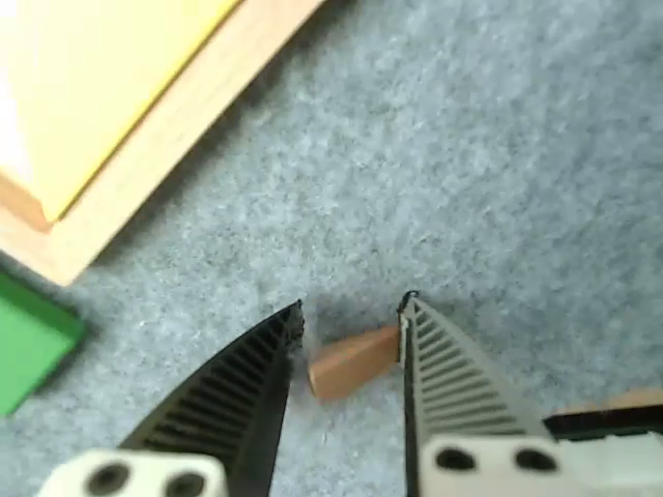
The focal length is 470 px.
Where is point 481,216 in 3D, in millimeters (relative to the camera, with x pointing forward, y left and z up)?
(112, -36, 8)

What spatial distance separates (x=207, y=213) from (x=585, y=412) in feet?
0.424

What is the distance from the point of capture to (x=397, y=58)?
0.093m

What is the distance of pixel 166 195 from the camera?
10.5 cm

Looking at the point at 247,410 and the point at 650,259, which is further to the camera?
the point at 650,259

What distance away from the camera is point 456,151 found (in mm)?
103

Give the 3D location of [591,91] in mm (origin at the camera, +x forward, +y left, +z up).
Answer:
(98, -54, 33)

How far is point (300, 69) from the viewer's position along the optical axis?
94mm

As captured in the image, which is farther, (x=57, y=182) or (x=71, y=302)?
(x=71, y=302)

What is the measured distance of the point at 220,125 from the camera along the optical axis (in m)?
0.098

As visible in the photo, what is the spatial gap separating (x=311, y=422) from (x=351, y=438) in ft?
0.046

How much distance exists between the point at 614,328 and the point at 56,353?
14.7cm

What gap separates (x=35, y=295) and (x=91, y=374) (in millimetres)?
29

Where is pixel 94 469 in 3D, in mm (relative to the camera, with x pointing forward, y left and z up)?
(71, 36, -34)

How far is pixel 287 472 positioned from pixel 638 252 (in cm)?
12.1

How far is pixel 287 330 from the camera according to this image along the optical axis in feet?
0.373

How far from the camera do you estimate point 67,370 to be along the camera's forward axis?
0.128 meters

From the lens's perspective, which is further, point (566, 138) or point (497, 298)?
point (497, 298)

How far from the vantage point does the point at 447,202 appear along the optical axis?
0.109 meters

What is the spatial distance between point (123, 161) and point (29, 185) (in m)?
0.023

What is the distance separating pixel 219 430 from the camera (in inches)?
3.41
